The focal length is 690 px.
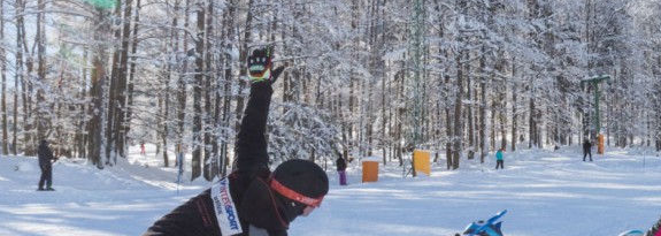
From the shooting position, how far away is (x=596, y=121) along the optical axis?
34.5 meters

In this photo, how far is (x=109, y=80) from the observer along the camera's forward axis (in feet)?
76.4

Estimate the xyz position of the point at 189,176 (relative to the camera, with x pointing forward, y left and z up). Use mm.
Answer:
(25113, 4561, -2023)

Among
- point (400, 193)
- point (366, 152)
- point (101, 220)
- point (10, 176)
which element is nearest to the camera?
point (101, 220)

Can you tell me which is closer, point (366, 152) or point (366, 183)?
point (366, 183)

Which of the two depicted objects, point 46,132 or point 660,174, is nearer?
point 660,174

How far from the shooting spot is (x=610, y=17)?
39.7 meters

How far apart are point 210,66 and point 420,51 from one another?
764 centimetres

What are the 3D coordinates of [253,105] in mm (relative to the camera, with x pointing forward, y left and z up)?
(3854, 375, 64)

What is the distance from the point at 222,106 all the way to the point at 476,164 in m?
12.8

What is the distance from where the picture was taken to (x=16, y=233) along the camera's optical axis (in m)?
10.5

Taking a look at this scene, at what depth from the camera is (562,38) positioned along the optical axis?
35.3 m

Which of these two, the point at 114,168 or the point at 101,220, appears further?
the point at 114,168

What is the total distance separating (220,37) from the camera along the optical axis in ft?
72.2

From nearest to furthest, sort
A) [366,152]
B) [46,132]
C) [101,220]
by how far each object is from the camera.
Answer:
[101,220], [46,132], [366,152]

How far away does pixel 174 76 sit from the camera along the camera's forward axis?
24.0 m

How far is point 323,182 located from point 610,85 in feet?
138

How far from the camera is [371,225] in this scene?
36.4ft

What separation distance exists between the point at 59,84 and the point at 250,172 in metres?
27.0

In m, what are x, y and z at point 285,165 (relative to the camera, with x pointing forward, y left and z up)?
(3.33, 0.18, -0.22)

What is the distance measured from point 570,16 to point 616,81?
21.8 ft

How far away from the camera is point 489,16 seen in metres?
28.0

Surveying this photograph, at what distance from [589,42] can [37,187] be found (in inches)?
1226
